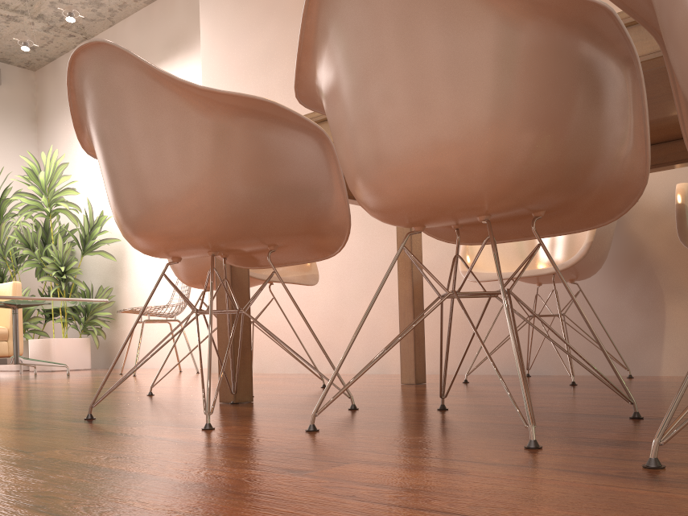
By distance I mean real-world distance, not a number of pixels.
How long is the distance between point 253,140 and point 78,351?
571 cm

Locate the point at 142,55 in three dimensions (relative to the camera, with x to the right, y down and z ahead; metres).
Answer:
(-1.91, -1.89, 7.04)

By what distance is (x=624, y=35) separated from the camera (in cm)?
129

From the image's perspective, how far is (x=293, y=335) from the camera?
4442 millimetres

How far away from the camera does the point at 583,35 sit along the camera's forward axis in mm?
1269

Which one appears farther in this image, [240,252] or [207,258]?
[207,258]

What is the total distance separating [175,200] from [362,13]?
610 mm

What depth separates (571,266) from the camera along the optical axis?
103 inches

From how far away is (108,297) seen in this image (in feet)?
23.1

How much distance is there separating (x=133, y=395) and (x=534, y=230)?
1.81 meters

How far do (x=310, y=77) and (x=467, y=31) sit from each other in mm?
389

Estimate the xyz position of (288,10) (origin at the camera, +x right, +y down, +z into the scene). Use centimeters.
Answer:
(-34, -153, 466)

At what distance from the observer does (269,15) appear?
4.77 m

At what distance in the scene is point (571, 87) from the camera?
128 cm

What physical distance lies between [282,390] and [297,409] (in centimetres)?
89

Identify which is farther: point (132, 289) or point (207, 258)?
point (132, 289)

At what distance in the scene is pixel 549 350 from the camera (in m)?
3.30

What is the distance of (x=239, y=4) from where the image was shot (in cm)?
499

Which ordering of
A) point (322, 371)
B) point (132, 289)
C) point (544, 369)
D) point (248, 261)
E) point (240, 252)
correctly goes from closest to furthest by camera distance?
point (240, 252) → point (248, 261) → point (544, 369) → point (322, 371) → point (132, 289)

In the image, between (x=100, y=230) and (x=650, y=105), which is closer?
(x=650, y=105)

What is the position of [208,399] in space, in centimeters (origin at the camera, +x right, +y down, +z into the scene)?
(-29, 30, 151)

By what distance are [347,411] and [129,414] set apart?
0.60 m

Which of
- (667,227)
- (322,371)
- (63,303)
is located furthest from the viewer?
(63,303)
